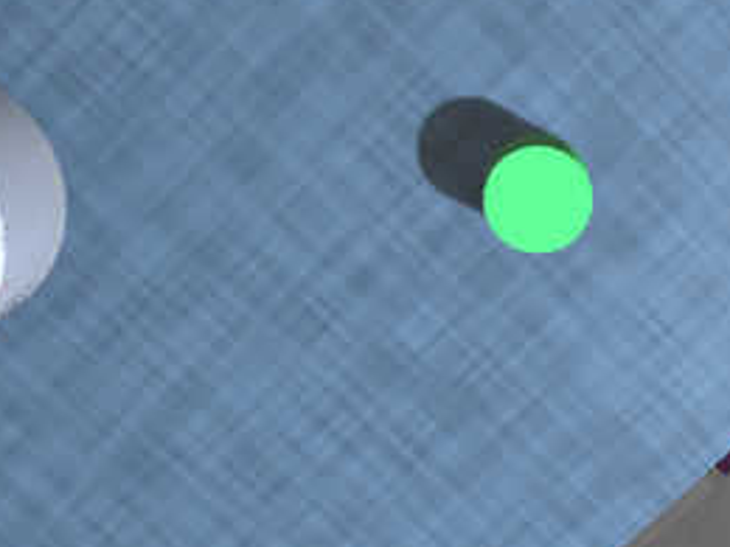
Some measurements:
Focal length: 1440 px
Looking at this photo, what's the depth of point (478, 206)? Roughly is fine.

I'd say 41 cm.

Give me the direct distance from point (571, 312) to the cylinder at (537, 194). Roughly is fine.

5 cm

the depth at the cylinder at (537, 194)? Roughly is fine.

Approximately 38 cm.

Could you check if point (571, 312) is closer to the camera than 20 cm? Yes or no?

No

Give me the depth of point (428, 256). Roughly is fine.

The depth is 41 cm.

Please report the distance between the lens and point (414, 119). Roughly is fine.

The camera is 40 cm from point (414, 119).

